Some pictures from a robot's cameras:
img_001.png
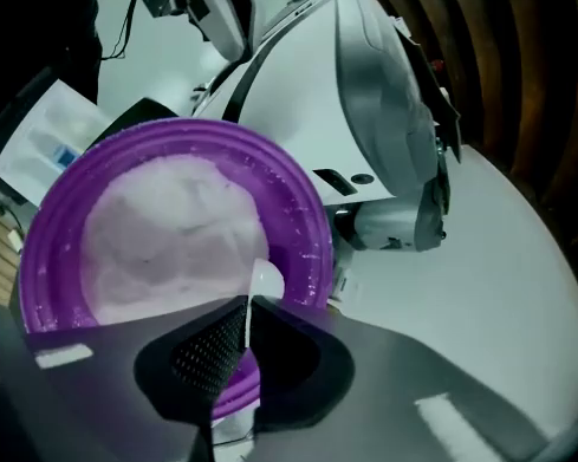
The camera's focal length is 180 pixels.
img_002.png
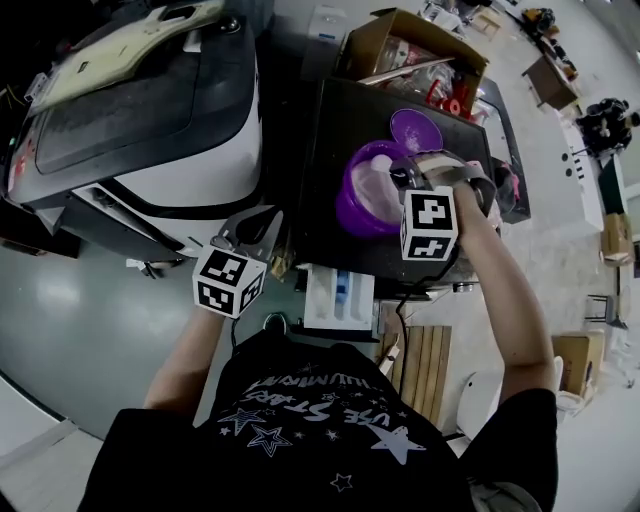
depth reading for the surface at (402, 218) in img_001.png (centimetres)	76
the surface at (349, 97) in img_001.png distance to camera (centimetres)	23
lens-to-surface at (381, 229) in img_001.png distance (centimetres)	87
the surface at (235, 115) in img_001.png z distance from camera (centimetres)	37
